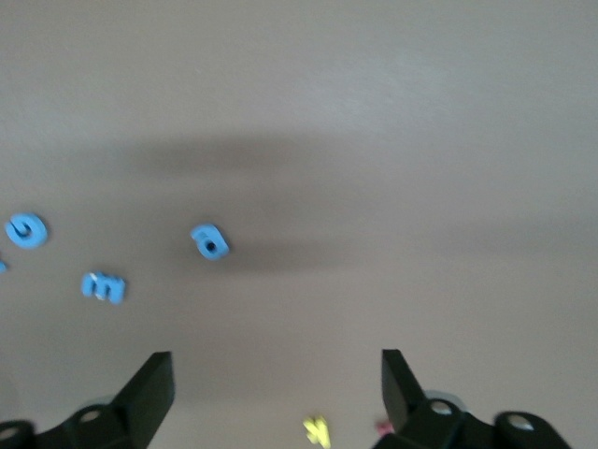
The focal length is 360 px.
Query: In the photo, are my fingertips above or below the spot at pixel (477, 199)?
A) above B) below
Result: B) below
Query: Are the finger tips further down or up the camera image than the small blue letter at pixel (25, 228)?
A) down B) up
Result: A) down
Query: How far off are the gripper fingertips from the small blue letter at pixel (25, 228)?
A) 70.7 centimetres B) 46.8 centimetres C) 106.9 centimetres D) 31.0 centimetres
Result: D) 31.0 centimetres
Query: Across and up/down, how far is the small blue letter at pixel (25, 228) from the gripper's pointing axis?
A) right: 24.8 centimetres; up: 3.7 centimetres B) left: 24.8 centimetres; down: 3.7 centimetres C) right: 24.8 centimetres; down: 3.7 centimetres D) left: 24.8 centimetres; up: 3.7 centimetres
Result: D) left: 24.8 centimetres; up: 3.7 centimetres
